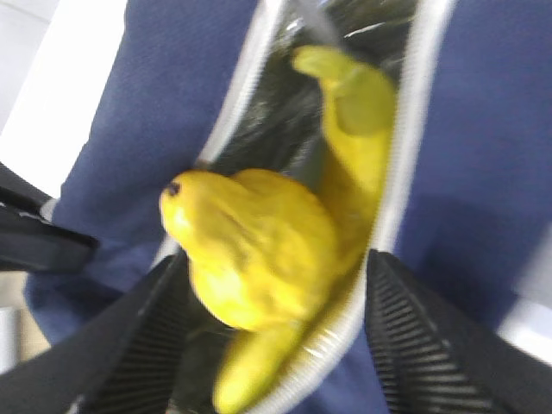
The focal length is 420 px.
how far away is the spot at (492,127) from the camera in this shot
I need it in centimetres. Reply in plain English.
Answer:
The depth of the spot at (492,127) is 11.1 cm.
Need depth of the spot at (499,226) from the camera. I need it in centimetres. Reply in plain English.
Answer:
The depth of the spot at (499,226) is 11.0 cm.
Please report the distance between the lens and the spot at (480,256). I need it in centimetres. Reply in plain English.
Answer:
The spot at (480,256) appears at a camera distance of 11.3 cm.
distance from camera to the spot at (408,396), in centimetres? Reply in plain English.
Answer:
The photo places the spot at (408,396) at a depth of 8.8 cm.
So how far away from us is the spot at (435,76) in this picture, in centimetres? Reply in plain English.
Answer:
Measured from the camera, the spot at (435,76) is 11.6 cm away.
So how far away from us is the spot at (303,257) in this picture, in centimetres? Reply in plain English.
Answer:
The distance from the camera to the spot at (303,257) is 14.0 cm.
